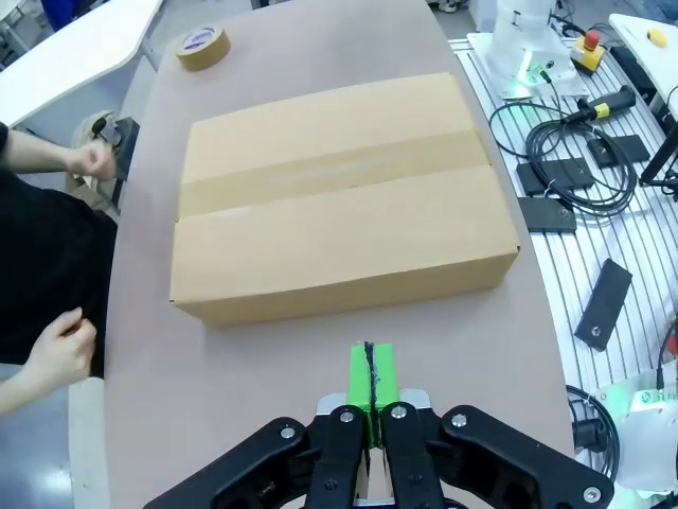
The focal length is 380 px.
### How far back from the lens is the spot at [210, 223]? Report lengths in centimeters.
40.1cm

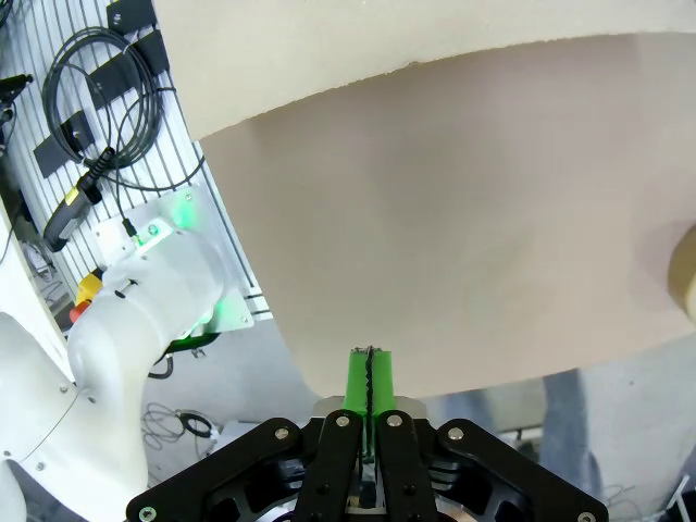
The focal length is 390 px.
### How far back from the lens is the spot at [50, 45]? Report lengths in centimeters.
44.0cm

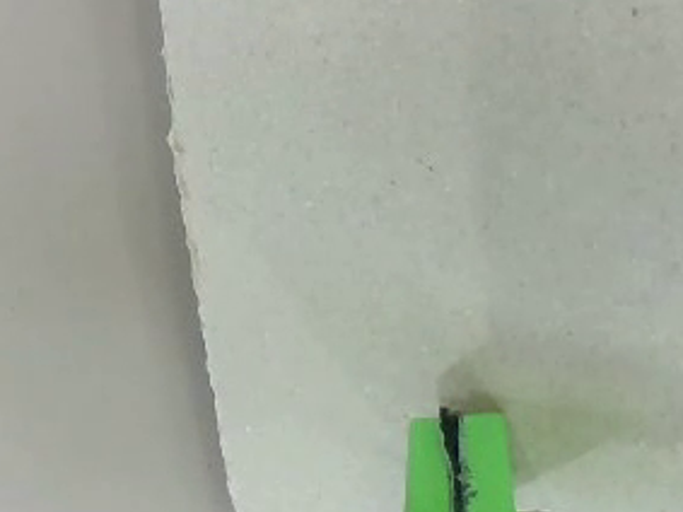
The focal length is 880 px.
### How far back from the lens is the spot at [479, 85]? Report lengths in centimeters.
11.1cm

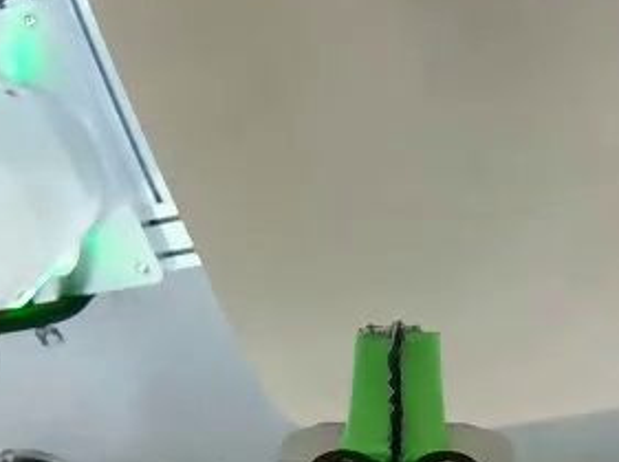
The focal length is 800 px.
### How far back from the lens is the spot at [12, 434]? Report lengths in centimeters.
194.3cm

